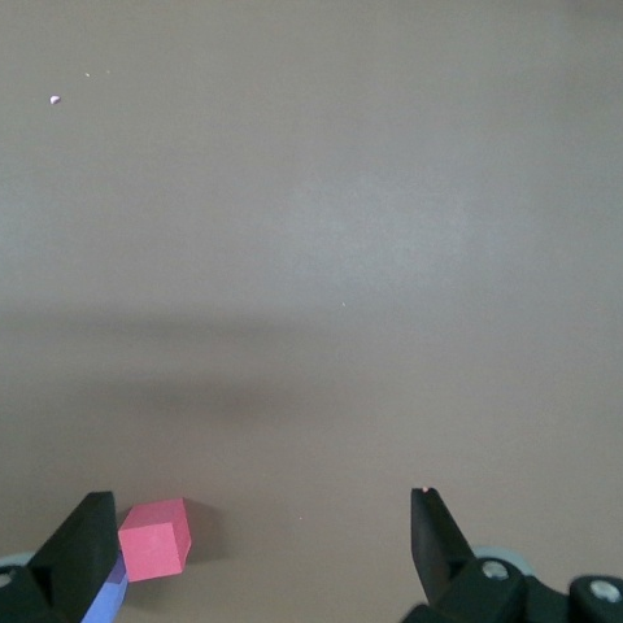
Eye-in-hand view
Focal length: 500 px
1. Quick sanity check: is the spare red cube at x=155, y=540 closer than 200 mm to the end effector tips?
No
